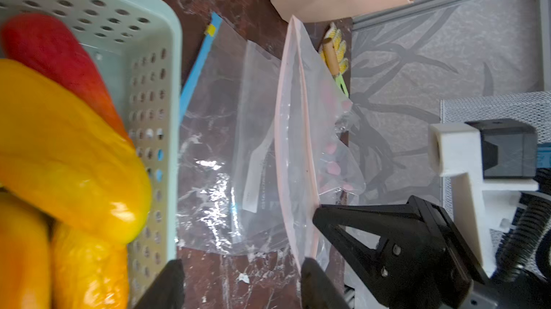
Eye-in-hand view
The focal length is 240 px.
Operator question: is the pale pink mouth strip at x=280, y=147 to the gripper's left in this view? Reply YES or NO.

NO

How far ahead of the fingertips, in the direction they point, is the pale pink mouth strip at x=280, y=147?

Approximately 125 mm

